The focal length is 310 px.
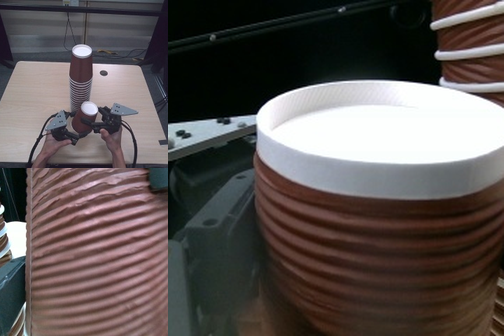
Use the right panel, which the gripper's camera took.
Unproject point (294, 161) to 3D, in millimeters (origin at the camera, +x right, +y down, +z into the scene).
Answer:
(-8, -1, 61)

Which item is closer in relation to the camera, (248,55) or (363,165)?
(363,165)

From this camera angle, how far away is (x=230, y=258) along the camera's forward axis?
0.226ft

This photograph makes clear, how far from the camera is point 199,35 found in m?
1.074

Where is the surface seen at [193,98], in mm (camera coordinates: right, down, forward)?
(-514, -252, 1114)

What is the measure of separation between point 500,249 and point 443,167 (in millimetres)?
32

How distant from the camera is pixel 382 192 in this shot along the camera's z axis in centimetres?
5.7

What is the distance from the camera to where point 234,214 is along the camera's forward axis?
2.87 inches

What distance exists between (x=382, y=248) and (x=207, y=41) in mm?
1217

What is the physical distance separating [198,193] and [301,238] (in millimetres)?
118

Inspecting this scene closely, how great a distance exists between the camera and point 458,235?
0.202ft

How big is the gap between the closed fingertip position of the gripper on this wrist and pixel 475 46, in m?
0.071

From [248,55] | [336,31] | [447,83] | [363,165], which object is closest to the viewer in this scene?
[363,165]

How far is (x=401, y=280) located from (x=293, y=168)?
3.2cm

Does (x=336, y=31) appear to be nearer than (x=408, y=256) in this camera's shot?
No

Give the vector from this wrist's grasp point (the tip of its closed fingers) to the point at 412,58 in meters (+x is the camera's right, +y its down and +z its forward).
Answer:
(0.358, -0.539, 1.347)

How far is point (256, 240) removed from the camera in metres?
0.079

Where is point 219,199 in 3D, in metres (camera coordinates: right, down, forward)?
(-0.030, 0.008, 0.078)

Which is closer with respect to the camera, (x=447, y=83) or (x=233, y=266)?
(x=233, y=266)

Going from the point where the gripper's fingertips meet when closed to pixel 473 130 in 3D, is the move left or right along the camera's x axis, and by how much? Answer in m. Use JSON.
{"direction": "right", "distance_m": 0.021}

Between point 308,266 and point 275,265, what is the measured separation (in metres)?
0.011

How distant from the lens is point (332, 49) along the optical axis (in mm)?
1278

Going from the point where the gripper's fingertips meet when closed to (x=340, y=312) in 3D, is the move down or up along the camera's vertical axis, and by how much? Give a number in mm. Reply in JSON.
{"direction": "down", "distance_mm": 25}

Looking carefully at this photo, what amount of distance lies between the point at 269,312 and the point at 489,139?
0.225 feet

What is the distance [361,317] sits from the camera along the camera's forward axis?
66 millimetres

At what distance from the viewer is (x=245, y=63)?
3.791 feet

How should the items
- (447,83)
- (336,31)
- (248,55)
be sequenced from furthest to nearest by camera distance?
(336,31) → (248,55) → (447,83)
